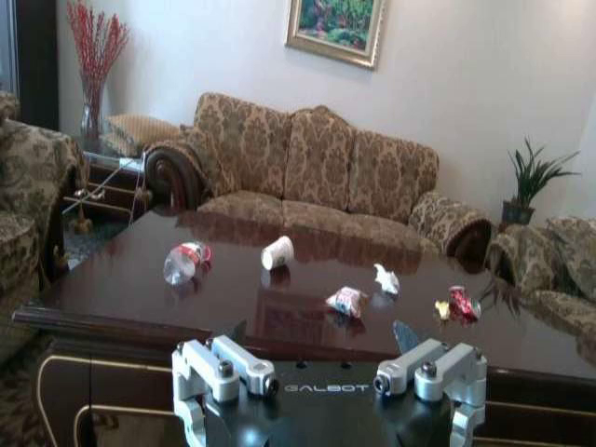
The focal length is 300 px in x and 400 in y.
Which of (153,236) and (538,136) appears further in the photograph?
(538,136)

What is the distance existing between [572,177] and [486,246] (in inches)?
73.81

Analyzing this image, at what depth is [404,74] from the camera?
2.739 meters

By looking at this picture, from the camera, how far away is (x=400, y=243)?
1995 millimetres

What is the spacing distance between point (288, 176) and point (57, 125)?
1.924m

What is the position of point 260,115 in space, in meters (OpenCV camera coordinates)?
(-0.325, -0.658, 2.396)

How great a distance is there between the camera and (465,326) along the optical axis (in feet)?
3.159

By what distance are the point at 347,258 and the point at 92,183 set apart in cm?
159.6

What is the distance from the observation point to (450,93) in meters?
2.806

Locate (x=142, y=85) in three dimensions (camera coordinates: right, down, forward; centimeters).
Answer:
(-134.4, -89.4, 253.9)

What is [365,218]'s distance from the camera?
2.349m

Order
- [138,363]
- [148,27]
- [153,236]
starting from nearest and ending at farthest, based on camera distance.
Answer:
[138,363] < [153,236] < [148,27]

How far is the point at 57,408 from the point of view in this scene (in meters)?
0.718

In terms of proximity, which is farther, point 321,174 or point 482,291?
point 321,174

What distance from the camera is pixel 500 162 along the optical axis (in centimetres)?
296.3

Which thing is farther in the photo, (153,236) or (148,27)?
(148,27)

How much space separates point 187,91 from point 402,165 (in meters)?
1.886

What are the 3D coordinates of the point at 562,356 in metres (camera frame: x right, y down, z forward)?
(0.815, 0.304, 0.937)

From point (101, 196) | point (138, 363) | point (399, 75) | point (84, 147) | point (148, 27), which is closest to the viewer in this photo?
point (138, 363)

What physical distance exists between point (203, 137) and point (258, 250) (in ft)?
3.527

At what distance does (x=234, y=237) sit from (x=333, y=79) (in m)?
1.853

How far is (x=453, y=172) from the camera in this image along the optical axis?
115.63 inches

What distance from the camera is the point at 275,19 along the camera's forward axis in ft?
8.382
